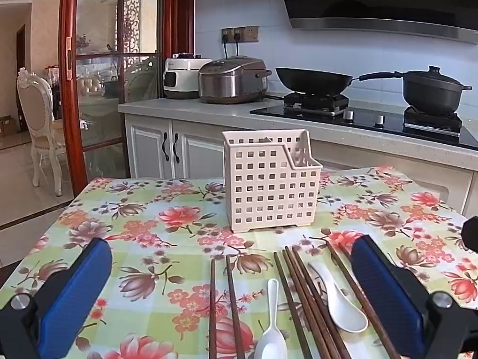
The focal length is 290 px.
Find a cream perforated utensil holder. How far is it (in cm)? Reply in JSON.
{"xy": [271, 178], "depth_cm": 43.6}
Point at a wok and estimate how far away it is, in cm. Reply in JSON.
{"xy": [313, 80], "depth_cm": 99.0}
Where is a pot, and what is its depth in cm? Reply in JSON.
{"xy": [435, 91], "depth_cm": 74.8}
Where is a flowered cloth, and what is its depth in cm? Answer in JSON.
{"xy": [158, 225], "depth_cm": 47.9}
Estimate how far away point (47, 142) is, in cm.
216.1
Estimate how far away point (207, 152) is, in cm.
114.0
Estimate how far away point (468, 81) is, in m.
0.924
